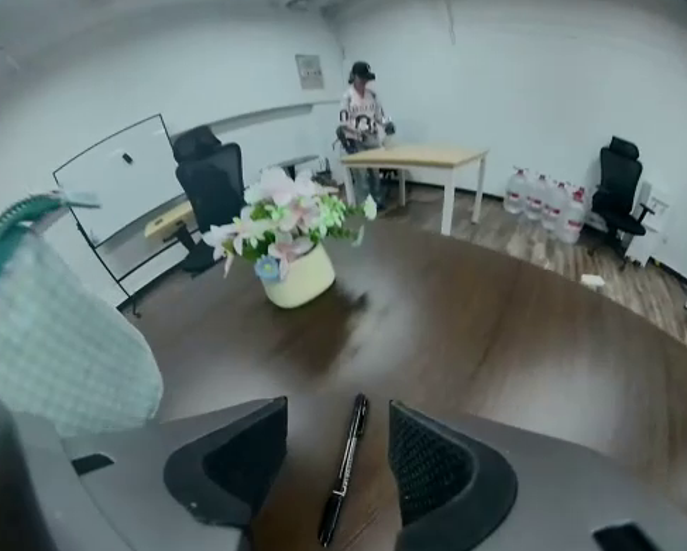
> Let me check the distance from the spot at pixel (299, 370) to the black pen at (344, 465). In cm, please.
They're about 12.7 centimetres apart.
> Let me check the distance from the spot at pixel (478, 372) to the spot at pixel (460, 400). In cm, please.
They're about 4.4 centimetres apart.
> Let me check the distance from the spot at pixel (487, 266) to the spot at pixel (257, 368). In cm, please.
They're about 42.4 centimetres apart.
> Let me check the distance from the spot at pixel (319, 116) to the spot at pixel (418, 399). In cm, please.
They're about 378.7 centimetres apart.
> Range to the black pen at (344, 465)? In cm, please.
15.7 centimetres from the camera.
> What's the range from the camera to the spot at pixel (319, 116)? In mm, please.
It's roughly 2929 millimetres from the lens.
